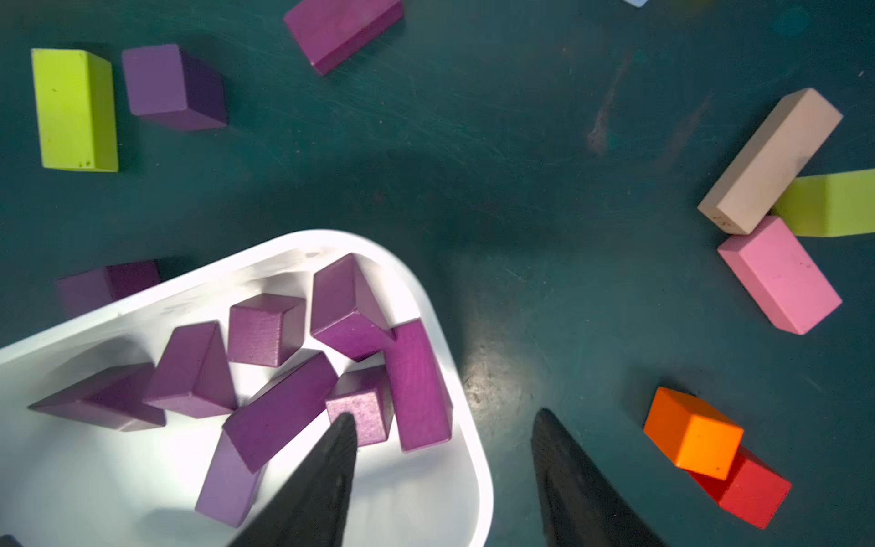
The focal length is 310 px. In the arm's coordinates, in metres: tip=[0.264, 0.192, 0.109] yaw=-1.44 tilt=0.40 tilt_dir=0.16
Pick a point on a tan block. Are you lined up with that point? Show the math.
Tan block: pixel (773, 139)
Going straight down, the gripper lands at: (439, 386)
Error right in the picture: about 0.182 m
Error up in the picture: about 0.107 m
Picture right, in the arm's axes = (cos(yaw), sin(yaw)) = (cos(-1.44), sin(-1.44)) = (0.130, -0.991)
Picture up, in the arm's axes = (-sin(yaw), cos(yaw)) = (0.991, 0.130)
Move = error right * picture right + error up * picture up = 0.182 * (0.130, -0.991) + 0.107 * (0.991, 0.130) = (0.130, -0.166) m
New position = tip + move = (0.264, 0.192) + (0.130, -0.166) = (0.394, 0.026) m
Length of the move = sqrt(0.130^2 + (-0.166)^2) = 0.211 m
Lined up (within 0.02 m)? 0.211 >= 0.02, so no
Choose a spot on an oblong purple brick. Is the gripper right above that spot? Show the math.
Oblong purple brick: pixel (420, 397)
Going straight down, the gripper lands at: (439, 386)
Error right in the picture: about -0.010 m
Error up in the picture: about -0.025 m
Picture right, in the arm's axes = (cos(yaw), sin(yaw)) = (cos(-1.44), sin(-1.44)) = (0.130, -0.991)
Picture up, in the arm's axes = (-sin(yaw), cos(yaw)) = (0.991, 0.130)
Move = error right * picture right + error up * picture up = -0.010 * (0.130, -0.991) + (-0.025) * (0.991, 0.130) = (-0.026, 0.007) m
New position = tip + move = (0.264, 0.192) + (-0.026, 0.007) = (0.238, 0.199) m
Length of the move = sqrt((-0.026)^2 + 0.007^2) = 0.027 m
Lined up (within 0.02 m)? 0.027 >= 0.02, so no
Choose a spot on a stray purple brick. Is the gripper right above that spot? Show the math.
Stray purple brick: pixel (189, 388)
Going straight down, the gripper lands at: (439, 386)
Error right in the picture: about -0.135 m
Error up in the picture: about -0.019 m
Picture right, in the arm's axes = (cos(yaw), sin(yaw)) = (cos(-1.44), sin(-1.44)) = (0.130, -0.991)
Picture up, in the arm's axes = (-sin(yaw), cos(yaw)) = (0.991, 0.130)
Move = error right * picture right + error up * picture up = -0.135 * (0.130, -0.991) + (-0.019) * (0.991, 0.130) = (-0.036, 0.131) m
New position = tip + move = (0.264, 0.192) + (-0.036, 0.131) = (0.228, 0.323) m
Length of the move = sqrt((-0.036)^2 + 0.131^2) = 0.136 m
Lined up (within 0.02 m)? 0.136 >= 0.02, so no
